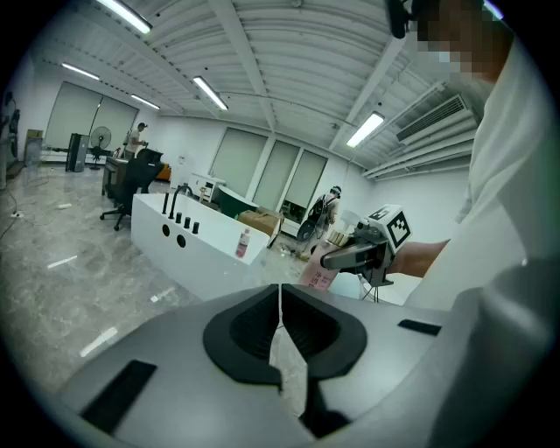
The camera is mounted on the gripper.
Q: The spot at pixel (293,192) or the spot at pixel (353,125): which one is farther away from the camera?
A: The spot at pixel (293,192)
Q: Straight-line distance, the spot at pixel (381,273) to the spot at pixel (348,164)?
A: 4.0 m
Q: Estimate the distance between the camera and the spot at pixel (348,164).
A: 3.3 m
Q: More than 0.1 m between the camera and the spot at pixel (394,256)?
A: Yes
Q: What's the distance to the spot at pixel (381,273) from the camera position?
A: 0.2 m
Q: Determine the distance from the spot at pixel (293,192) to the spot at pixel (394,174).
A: 2.6 m
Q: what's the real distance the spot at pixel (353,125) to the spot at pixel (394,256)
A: 2.6 m
